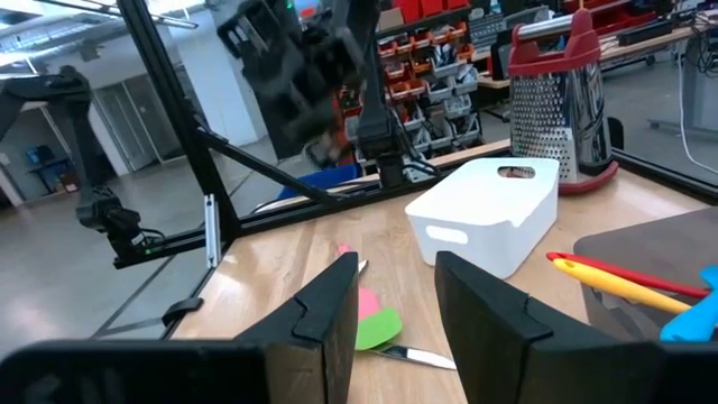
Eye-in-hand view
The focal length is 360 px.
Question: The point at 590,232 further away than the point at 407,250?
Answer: Nope.

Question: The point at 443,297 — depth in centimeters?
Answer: 9.6

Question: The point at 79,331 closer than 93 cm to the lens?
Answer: Nope.

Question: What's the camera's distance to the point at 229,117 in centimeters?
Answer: 501.5

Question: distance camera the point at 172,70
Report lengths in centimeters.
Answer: 64.8

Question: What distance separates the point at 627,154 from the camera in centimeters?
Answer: 60.3

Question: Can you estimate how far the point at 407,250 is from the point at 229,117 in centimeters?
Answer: 502.4

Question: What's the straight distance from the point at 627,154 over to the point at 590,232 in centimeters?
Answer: 24.4

